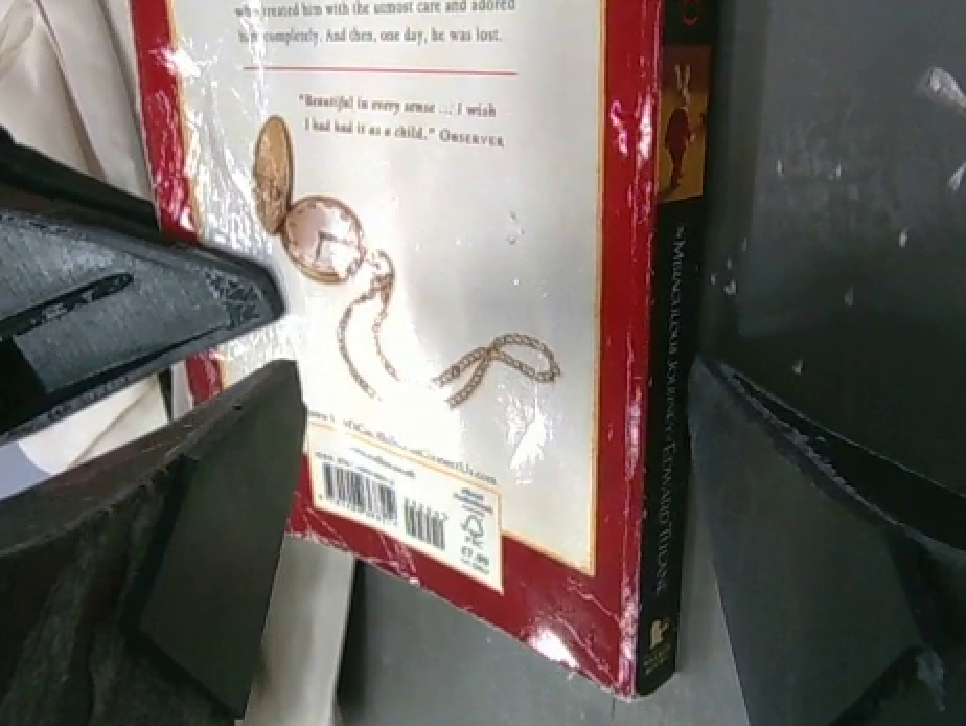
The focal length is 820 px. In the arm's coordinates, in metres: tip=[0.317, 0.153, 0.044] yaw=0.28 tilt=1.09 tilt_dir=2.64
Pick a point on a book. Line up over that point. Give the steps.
Book: pixel (427, 9)
Going straight down, the gripper lands at: (549, 365)
Offset right in the image ≈ -0.023 m
Offset up in the image ≈ 0.066 m
Image right, in the arm's axes = (cos(yaw), sin(yaw)) = (cos(0.28), sin(0.28)) = (0.961, 0.276)
Image up, in the arm's axes = (-sin(yaw), cos(yaw)) = (-0.276, 0.961)
Move = offset right × image right + offset up × image up = -0.023 × (0.961, 0.276) + 0.066 × (-0.276, 0.961) = (-0.040, 0.057) m
New position = tip + move = (0.317, 0.153) + (-0.040, 0.057) = (0.277, 0.210) m
Distance to move = √((-0.040)² + 0.057²) = 0.070 m
Lined up before the move (within 0.02 m)? 0.070 ≥ 0.02, so no
